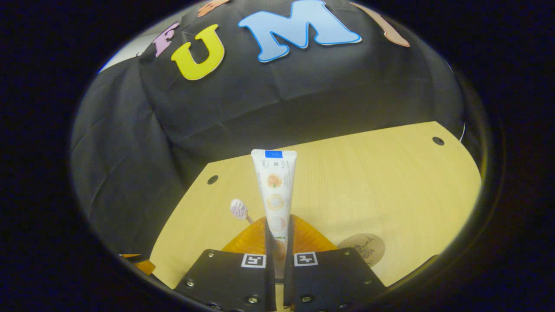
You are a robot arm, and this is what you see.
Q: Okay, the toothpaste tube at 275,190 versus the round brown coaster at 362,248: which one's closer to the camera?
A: the toothpaste tube
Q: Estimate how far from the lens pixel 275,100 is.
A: around 46.9 centimeters
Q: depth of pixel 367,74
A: around 30.7 centimeters
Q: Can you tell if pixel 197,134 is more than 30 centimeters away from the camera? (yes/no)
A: yes
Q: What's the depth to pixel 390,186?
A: around 22.7 centimeters
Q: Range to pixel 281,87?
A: around 43.0 centimeters
